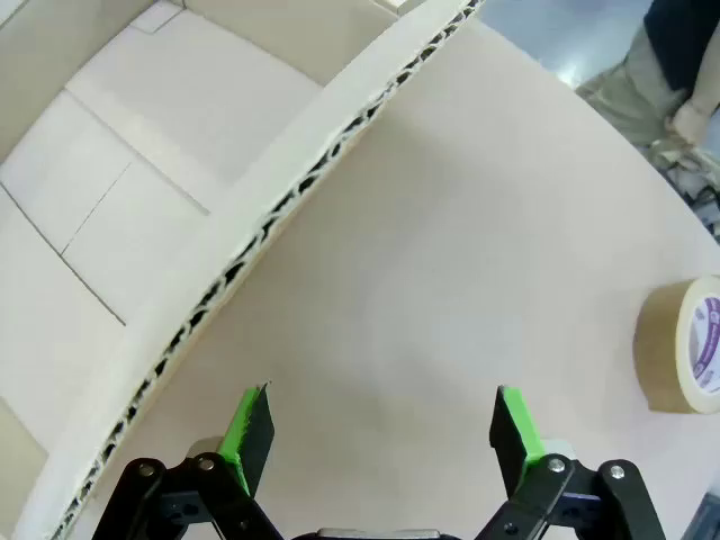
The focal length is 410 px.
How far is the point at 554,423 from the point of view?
257 mm

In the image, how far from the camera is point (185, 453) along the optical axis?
0.227m

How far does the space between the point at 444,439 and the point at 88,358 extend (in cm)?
24.5

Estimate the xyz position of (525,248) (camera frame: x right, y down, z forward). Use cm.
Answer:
(11.8, -2.2, 27.6)

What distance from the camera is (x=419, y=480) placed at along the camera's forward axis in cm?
24.2

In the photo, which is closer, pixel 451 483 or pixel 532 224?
pixel 451 483

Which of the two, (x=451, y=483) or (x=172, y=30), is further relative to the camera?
(x=172, y=30)

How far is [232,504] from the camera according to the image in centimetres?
7.7

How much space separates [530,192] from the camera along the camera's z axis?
0.284m

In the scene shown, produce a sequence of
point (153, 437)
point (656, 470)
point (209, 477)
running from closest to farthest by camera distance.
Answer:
point (209, 477) → point (153, 437) → point (656, 470)

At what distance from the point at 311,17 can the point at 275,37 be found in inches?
2.09

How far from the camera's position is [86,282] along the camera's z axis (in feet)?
0.781

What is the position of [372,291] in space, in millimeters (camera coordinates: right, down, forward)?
(7, 8, 259)

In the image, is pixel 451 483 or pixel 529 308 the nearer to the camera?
pixel 451 483

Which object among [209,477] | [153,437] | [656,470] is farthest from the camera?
[656,470]

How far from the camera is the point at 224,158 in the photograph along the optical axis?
0.864 feet

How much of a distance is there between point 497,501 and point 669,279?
0.241 meters

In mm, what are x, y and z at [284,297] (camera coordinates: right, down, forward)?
(-48, 11, 252)

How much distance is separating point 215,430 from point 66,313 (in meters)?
0.134

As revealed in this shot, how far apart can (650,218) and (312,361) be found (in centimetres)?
31.0

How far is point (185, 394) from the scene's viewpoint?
0.235 m

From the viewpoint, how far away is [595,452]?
0.842ft

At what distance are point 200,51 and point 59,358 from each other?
0.848 feet
